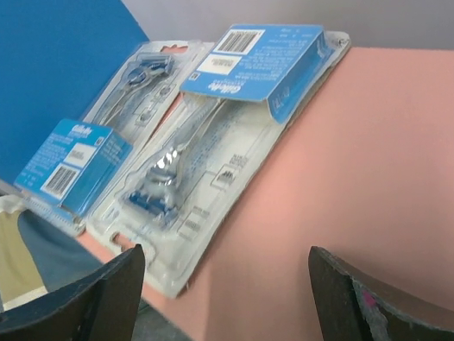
the box located at (79, 157) horizontal side vs hand - Left.
the box located at (79, 157) offset from the gripper tips along pointing direction - 11.0 cm.
